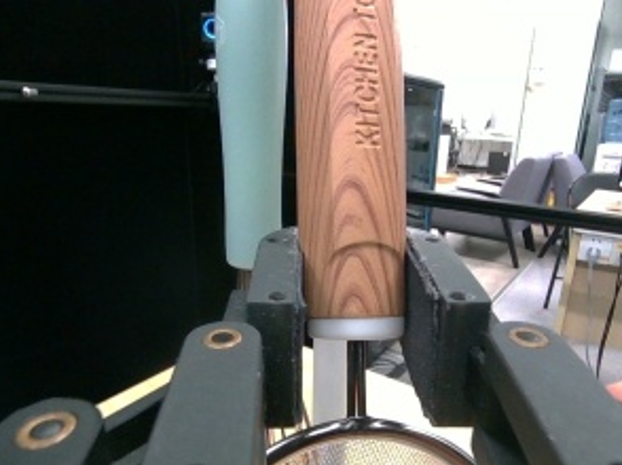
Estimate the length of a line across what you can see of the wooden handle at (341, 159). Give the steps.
Real span ~ 2.3 cm
Endpoints: (296, 160), (404, 158)
Apparent span = sqrt((404 - 296)**2 + (160 - 158)**2) = 108 px
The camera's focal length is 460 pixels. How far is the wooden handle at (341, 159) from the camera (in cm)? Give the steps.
Distance = focal length * real span / apparent span = 460 * 2.3 / 108 = 9.8 cm
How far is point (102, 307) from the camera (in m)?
1.262
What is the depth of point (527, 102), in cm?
433.9
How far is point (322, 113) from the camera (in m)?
0.095
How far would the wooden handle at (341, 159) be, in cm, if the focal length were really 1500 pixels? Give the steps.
Distance = focal length * real span / apparent span = 1500 * 2.3 / 108 = 31.9 cm
